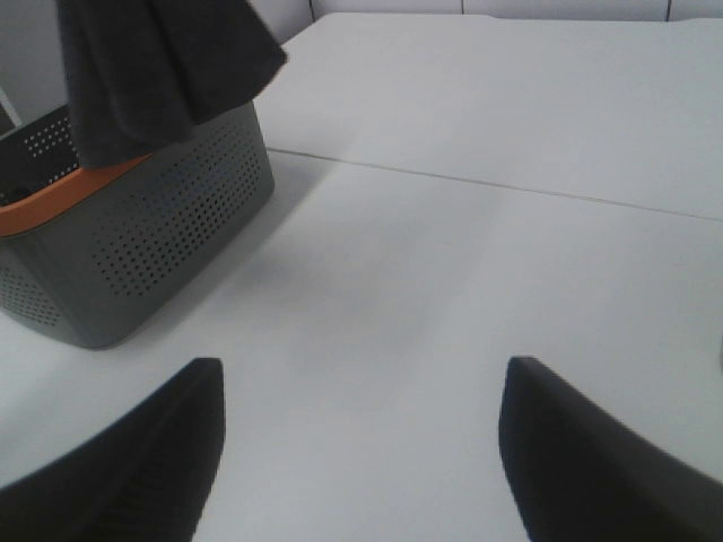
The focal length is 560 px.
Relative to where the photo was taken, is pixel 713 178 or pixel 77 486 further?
pixel 713 178

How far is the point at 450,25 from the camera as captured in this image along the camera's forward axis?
120.1cm

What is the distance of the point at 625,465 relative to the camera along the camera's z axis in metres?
0.08

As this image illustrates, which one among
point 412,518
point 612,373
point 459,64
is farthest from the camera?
point 459,64

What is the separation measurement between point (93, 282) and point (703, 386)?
1.829 feet

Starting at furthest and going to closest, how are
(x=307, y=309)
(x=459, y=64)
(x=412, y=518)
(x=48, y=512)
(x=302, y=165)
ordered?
(x=459, y=64) > (x=302, y=165) > (x=307, y=309) > (x=412, y=518) > (x=48, y=512)

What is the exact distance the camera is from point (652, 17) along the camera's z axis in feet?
3.47

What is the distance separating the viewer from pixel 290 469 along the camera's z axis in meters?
0.47

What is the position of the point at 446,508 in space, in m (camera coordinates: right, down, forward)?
(0.063, 0.190, 0.420)

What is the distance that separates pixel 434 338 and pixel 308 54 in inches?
33.41

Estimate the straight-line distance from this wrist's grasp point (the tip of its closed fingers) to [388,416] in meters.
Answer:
0.39

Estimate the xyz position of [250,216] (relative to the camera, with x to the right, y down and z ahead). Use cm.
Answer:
(-14.7, -4.6, 74.4)

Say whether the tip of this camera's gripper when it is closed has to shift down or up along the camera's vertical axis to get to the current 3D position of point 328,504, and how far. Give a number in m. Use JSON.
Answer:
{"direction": "down", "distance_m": 0.164}

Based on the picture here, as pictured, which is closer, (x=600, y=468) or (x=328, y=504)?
(x=600, y=468)

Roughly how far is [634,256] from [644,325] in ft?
0.32

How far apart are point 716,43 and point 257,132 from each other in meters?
0.77

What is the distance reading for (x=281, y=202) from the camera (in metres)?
0.78

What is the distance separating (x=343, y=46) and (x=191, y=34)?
76.9cm

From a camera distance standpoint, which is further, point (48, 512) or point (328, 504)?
point (328, 504)

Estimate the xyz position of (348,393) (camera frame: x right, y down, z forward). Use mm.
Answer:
(-12, 130, 515)

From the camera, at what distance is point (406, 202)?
0.73 meters

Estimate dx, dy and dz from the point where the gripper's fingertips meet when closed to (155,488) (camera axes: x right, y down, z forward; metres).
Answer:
(-0.030, 0.003, -0.038)

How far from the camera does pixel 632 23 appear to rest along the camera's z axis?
1.05m

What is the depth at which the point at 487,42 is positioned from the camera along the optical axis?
1093 millimetres

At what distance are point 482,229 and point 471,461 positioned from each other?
0.29 m

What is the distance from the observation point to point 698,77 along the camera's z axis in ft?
2.81

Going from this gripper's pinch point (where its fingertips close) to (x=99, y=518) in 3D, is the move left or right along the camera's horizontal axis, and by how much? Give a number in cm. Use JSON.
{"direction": "left", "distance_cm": 3.0}
